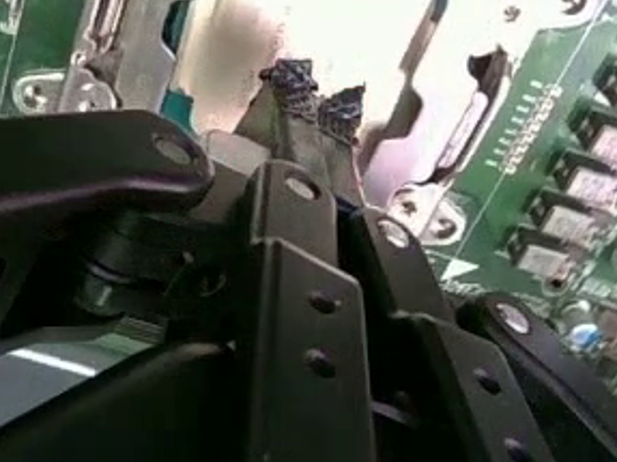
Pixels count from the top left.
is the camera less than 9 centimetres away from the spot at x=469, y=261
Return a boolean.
False
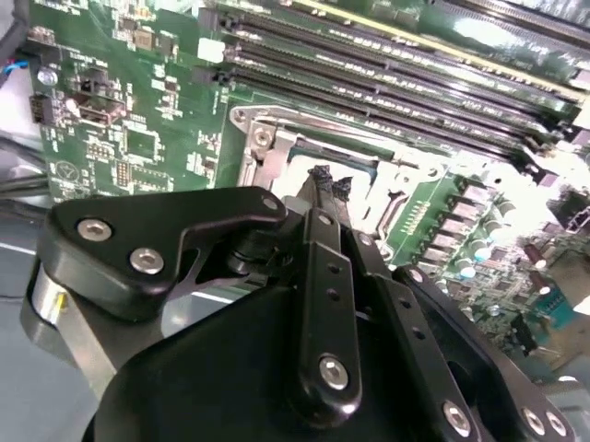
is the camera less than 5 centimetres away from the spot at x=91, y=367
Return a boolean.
False
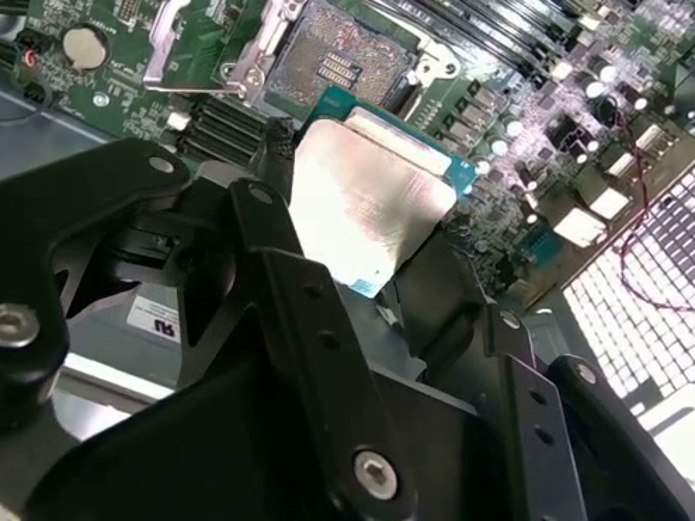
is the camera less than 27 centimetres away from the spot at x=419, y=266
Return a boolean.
True
